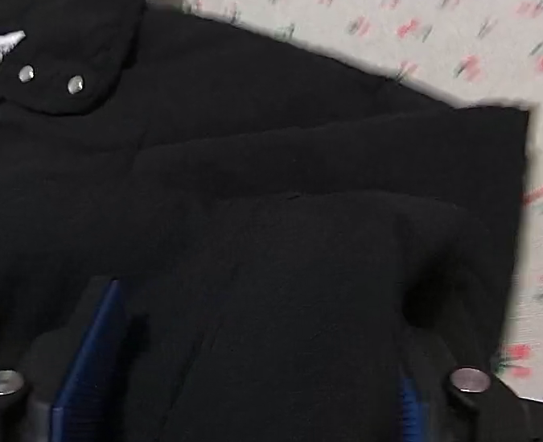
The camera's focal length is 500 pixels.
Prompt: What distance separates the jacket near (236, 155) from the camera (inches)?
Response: 7.9

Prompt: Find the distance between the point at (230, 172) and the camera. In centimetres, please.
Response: 20.0

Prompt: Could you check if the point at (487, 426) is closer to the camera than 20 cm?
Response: Yes.

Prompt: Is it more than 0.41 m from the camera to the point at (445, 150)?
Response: No.

